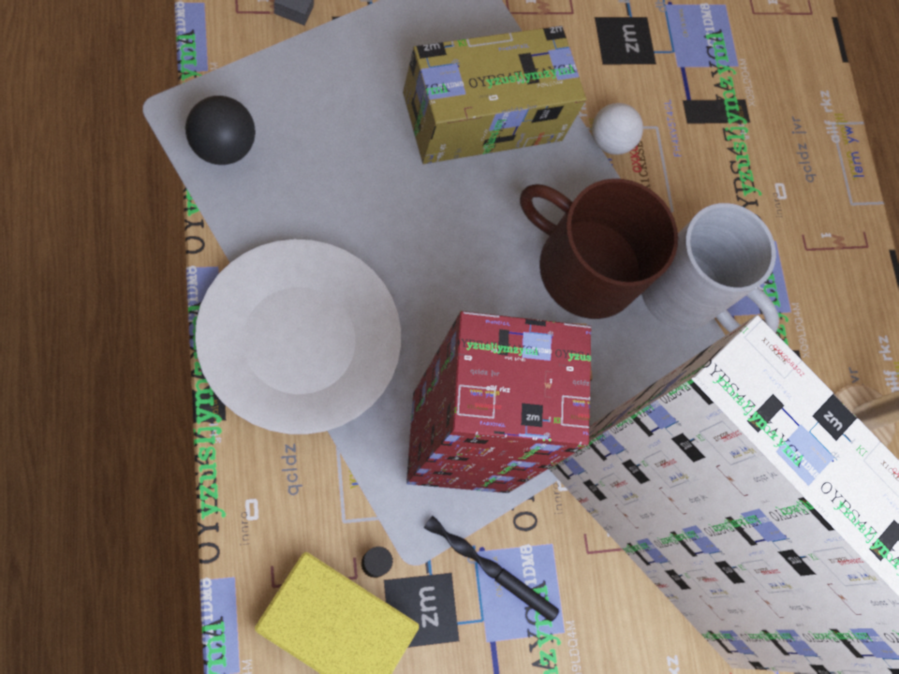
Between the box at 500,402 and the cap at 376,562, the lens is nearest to the box.
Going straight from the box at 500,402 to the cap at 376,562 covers 19.6 cm.
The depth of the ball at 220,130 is 73.2 cm.
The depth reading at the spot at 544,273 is 78.6 cm.
